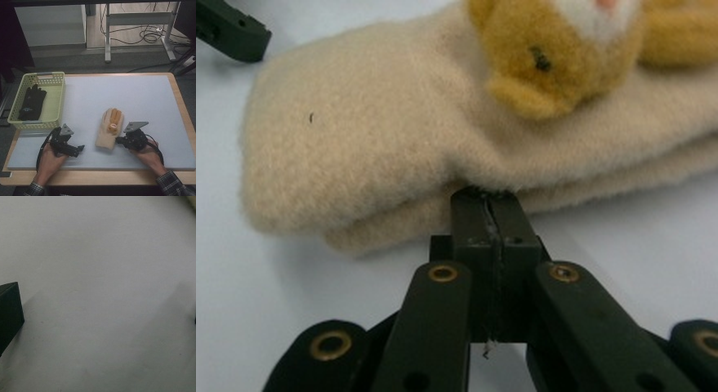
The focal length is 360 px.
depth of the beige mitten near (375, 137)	9.9 cm
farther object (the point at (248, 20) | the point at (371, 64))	the point at (248, 20)
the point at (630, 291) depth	10.4 cm
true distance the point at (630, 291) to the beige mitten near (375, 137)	8.6 cm
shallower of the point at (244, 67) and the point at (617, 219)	the point at (617, 219)
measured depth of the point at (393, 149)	8.9 cm
